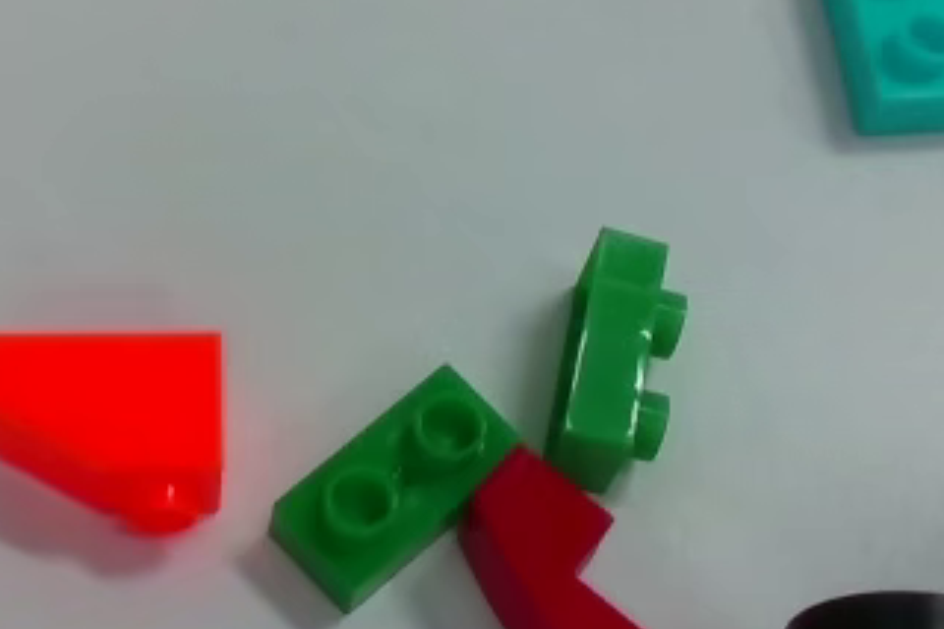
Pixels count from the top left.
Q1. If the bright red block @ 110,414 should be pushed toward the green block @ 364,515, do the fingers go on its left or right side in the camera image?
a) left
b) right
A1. a) left

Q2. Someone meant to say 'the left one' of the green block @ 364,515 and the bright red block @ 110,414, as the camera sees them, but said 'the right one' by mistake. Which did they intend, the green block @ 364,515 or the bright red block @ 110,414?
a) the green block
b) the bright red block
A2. b) the bright red block

